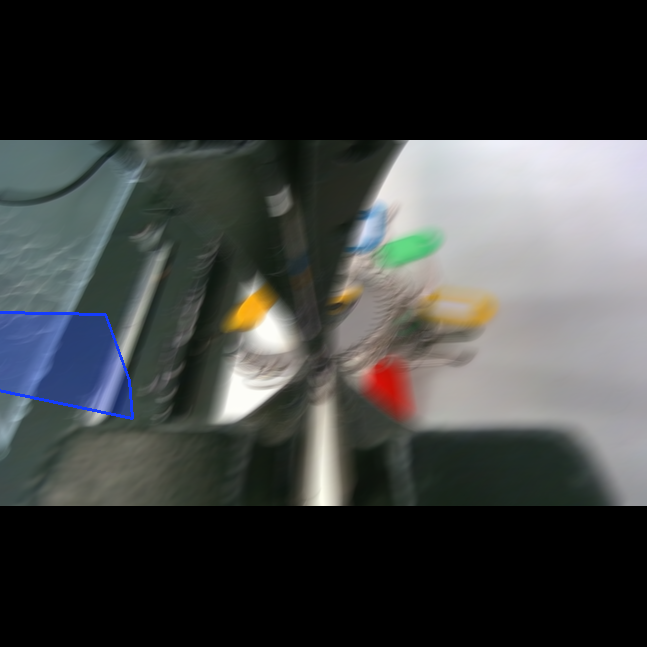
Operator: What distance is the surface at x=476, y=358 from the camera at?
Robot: 8.8 inches
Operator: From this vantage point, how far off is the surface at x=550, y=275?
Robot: 9.5 inches
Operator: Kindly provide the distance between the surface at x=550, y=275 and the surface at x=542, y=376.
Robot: 3.1 inches
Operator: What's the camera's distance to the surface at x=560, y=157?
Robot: 11.2 inches
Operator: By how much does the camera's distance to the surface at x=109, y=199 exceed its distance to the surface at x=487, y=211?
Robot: 3.0 inches
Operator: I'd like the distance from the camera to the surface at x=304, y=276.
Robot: 4.5 inches
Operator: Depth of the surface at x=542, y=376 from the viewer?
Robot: 8.3 inches
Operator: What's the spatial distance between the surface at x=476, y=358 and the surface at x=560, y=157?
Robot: 8.2 inches
